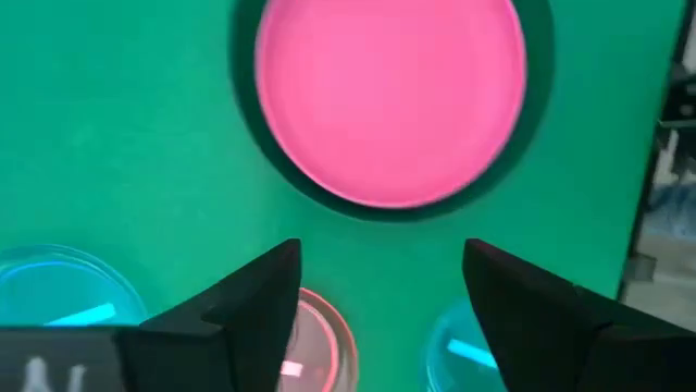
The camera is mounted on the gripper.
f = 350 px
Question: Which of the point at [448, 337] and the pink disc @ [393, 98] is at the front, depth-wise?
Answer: the pink disc @ [393, 98]

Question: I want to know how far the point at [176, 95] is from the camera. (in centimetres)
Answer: 28.4 cm

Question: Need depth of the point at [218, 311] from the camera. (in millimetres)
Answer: 65 mm

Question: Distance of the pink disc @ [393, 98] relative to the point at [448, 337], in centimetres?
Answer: 22.1 cm

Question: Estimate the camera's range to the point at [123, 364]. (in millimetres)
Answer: 37 mm

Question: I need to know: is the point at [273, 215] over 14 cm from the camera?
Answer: yes

